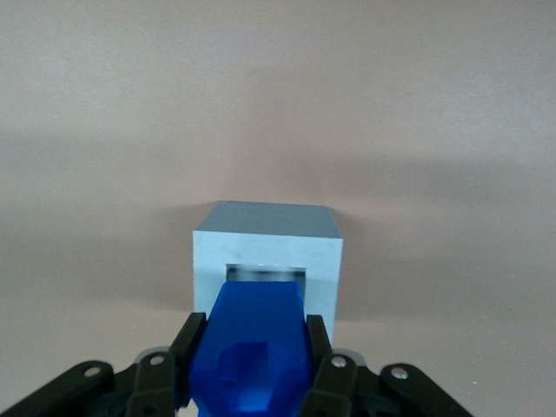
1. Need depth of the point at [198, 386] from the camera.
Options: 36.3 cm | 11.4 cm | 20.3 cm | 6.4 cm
11.4 cm
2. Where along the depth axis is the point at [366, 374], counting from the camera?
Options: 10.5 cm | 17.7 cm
10.5 cm
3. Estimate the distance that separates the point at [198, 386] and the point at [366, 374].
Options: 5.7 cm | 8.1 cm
5.7 cm
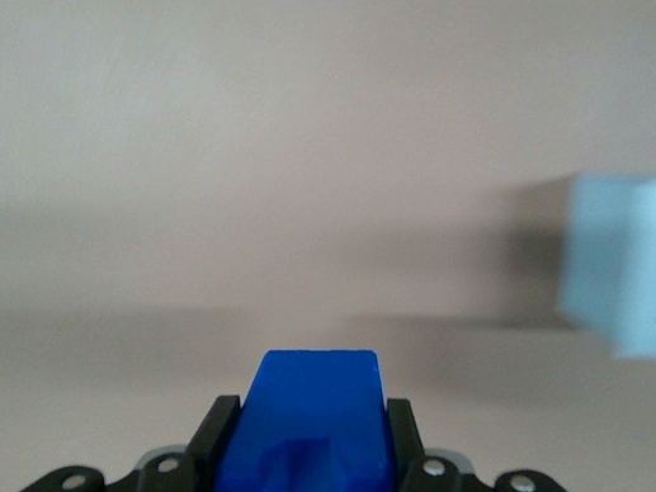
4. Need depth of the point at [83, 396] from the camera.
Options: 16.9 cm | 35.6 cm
35.6 cm
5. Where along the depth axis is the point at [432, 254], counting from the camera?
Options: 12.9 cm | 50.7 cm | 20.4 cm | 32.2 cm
32.2 cm
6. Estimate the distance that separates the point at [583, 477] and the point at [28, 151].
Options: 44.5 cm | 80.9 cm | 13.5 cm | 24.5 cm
44.5 cm
